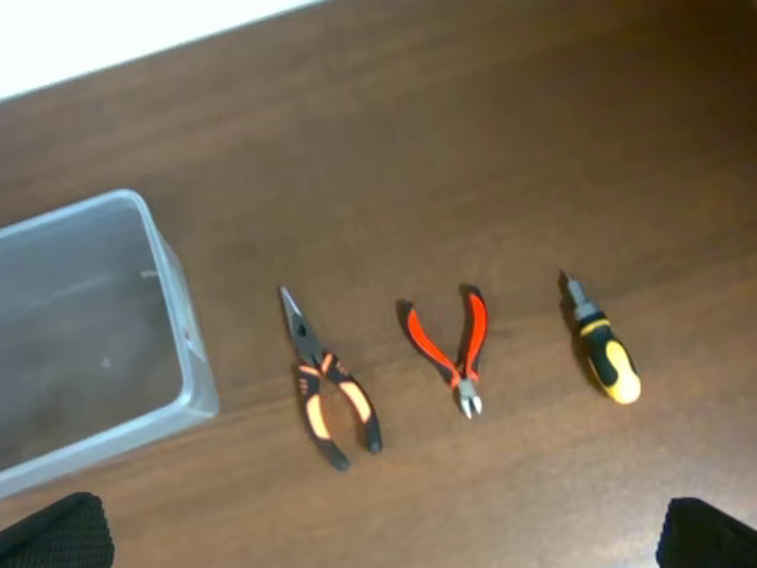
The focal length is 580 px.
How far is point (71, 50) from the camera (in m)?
0.588
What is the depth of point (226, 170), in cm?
56.8
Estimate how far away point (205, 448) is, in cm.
47.9
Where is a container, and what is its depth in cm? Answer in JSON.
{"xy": [18, 358], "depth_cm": 51.3}
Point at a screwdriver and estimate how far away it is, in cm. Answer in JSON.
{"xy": [613, 369], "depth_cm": 45.8}
